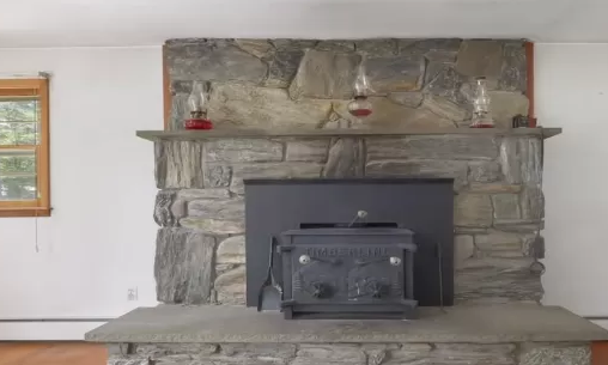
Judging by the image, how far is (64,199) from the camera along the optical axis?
3578 millimetres

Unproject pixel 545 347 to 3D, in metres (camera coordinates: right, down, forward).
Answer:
(1.21, 0.82, 2.23)

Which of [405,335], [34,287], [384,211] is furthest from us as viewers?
[34,287]

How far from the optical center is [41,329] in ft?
11.6

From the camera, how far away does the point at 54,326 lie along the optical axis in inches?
139

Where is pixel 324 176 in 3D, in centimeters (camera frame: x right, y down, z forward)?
(14, -4, 307)

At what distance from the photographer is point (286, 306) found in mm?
2633

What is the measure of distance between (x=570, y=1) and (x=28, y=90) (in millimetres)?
3614

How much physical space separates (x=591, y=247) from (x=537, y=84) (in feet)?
3.92

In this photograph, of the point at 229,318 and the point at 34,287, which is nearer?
the point at 229,318

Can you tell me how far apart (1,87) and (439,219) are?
3189mm

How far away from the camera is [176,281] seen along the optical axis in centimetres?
312

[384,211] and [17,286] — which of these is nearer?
[384,211]

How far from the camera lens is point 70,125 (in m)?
3.60

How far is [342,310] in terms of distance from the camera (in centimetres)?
258

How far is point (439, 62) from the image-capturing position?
310 cm

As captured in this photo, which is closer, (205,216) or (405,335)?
(405,335)

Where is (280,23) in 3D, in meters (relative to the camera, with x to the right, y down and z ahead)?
(-0.13, -0.95, 2.96)

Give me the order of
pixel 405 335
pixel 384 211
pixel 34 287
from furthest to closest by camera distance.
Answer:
1. pixel 34 287
2. pixel 384 211
3. pixel 405 335

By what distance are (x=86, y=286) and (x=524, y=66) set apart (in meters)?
3.38

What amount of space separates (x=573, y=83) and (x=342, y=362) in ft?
8.04

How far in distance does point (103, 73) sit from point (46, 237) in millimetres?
1226

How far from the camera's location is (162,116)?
11.5 ft
